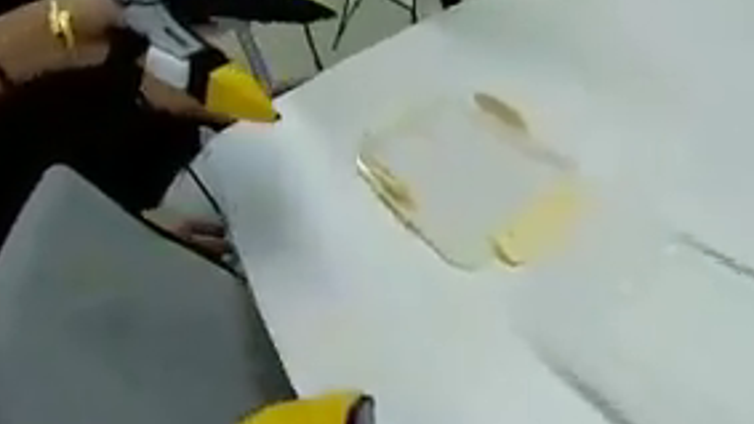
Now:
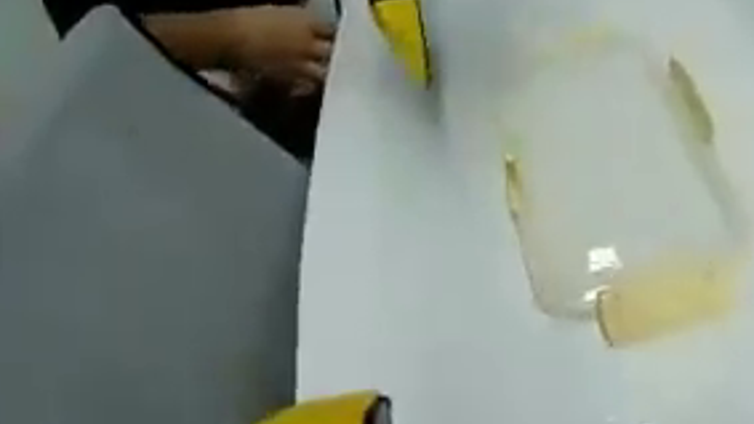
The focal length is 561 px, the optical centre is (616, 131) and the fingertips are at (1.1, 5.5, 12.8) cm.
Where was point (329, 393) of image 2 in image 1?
[312, 395]
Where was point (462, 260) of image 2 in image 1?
[386, 267]
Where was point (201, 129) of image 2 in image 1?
[151, 259]
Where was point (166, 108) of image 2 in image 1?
[119, 245]
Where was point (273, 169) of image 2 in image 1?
[215, 282]
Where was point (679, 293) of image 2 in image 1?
[547, 216]
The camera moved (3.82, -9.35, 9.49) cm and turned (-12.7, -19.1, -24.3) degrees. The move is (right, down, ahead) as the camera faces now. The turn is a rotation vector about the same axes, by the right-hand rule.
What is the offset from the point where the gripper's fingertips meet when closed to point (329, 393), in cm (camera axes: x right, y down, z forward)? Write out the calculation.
Match in image 1: (312, 395)
Lens distortion: too large to triangulate
Depth ≈ 21.3 cm
Right of the camera ≈ -13.2 cm
Down from the camera ≈ 12.0 cm
Offset = (right, down, depth) - fingertips = (-13.2, 12.0, 21.3) - (1.1, 5.5, 12.8) = (-14.3, 6.5, 8.5) cm
Between the fingers? no
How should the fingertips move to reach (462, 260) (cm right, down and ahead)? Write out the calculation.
Match in image 1: (386, 267)
Lens distortion: significant, but it mostly cancels in the depth
With the camera's turn undone = (386, 267) rotated by (12.7, 19.1, 24.3) degrees = (575, 78)
Shift in y = 78 - 260 = -182 px
Pixels from centre = 78 - 131 = -53 px
Depth = (focal length · move down - pixels from centre · move ahead) / shift = (561 · (-9.35) - (-53) · 9.49) / (-182) = (-5245.35 - (-502.97)) / (-182) = -4742.38 / (-182) = 26.1 cm
Right of the camera ≈ -7.5 cm
Down from the camera ≈ 6.3 cm
Offset = (right, down, depth) - fingertips = (-7.5, 6.3, 26.1) - (1.1, 5.5, 12.8) = (-8.6, 0.8, 13.3) cm
Between the fingers? no
